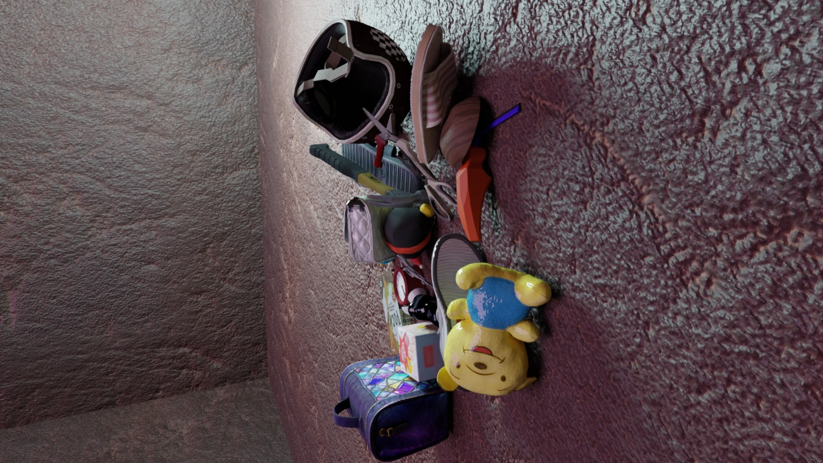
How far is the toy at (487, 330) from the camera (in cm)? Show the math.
Opposite edges: (505, 268), (481, 394)
Actual size parallel to the image plane ≈ 19.1 cm
Size in pixels = √((505 − 481)² + (394 − 268)²) = 128 px
Focal length ≈ 590 px
Distance = focal length × actual size ÷ size in pixels = 590 × 19.1 ÷ 128 = 88.0 cm
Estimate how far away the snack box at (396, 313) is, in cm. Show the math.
Opposite edges: (381, 274), (397, 353)
Actual size parallel to the image plane ≈ 18.5 cm
Size in pixels = √((397 − 381)² + (353 − 274)²) = 81 px
Distance = focal length × actual size ÷ size in pixels = 590 × 18.5 ÷ 81 = 134.8 cm
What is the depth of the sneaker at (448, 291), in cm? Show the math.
Opposite edges: (481, 254), (440, 350)
Actual size parallel to the image plane ≈ 17.9 cm
Size in pixels = √((481 − 440)² + (350 − 254)²) = 104 px
Distance = focal length × actual size ÷ size in pixels = 590 × 17.9 ÷ 104 = 101.5 cm
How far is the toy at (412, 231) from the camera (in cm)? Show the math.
Opposite edges: (420, 204), (420, 266)
Actual size parallel to the image plane ≈ 12.4 cm
Size in pixels = 266 − 204 = 62 px
Distance = focal length × actual size ÷ size in pixels = 590 × 12.4 ÷ 62 = 118.0 cm
